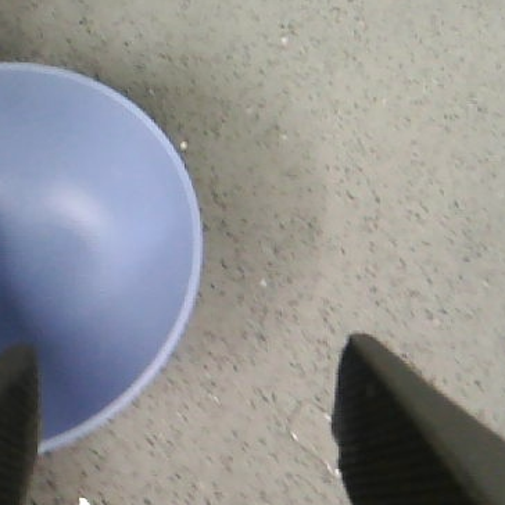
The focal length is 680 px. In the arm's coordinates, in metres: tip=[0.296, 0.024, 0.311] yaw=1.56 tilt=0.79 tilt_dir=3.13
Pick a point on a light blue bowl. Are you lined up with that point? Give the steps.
Light blue bowl: pixel (4, 204)
Going straight down, the gripper lands at: (200, 465)
Gap right in the image ≈ -0.086 m
Gap up in the image ≈ 0.115 m
Image right, in the arm's axes = (cos(yaw), sin(yaw)) = (cos(1.56), sin(1.56)) = (0.011, 1.000)
Image up, in the arm's axes = (-sin(yaw), cos(yaw)) = (-1.000, 0.011)
Move = gap right · image right + gap up · image up = -0.086 · (0.011, 1.000) + 0.115 · (-1.000, 0.011) = (-0.116, -0.085) m
Goal = tip + move = (0.296, 0.024) + (-0.116, -0.085) = (0.180, -0.061) m
Length of the move = √((-0.116)² + (-0.085)²) = 0.144 m
Lined up (within 0.02 m)? 0.144 ≥ 0.02, so no
